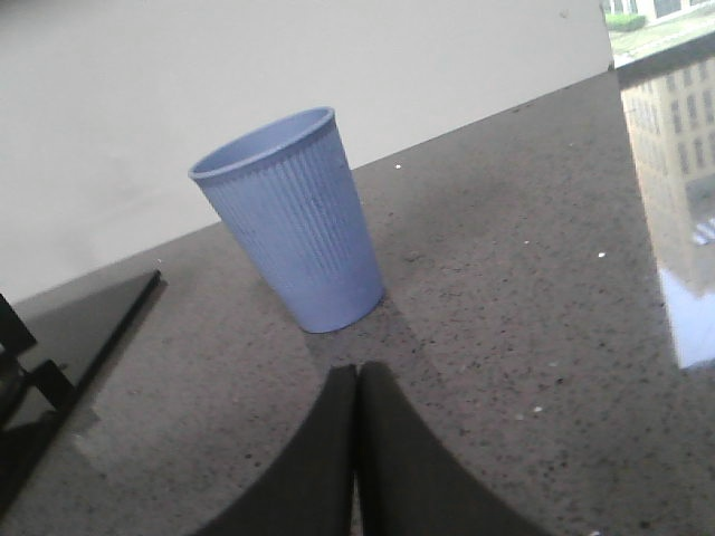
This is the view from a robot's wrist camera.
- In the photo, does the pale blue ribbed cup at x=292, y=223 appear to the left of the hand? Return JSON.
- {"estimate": true}
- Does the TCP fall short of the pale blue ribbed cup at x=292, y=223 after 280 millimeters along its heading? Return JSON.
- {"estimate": false}
